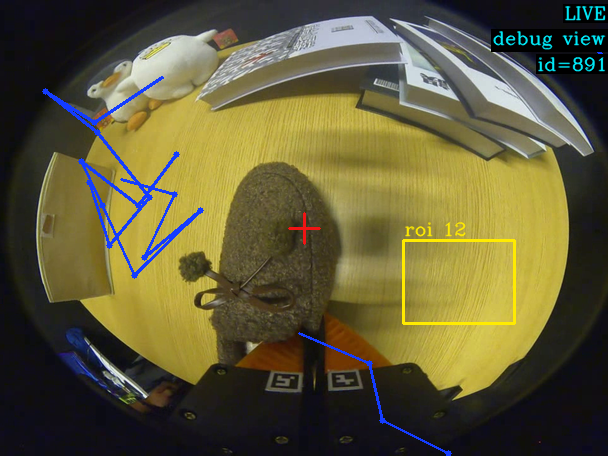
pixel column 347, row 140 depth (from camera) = 18.9 cm.
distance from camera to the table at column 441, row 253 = 16.3 cm.
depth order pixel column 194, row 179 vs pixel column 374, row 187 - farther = Pixel column 194, row 179.
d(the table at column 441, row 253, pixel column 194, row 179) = 28.0 cm.
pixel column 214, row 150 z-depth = 21.6 cm.
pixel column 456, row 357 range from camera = 14.2 cm.
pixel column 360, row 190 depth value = 18.2 cm.
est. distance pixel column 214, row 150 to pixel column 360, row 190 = 17.4 cm.
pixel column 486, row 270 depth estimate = 15.0 cm.
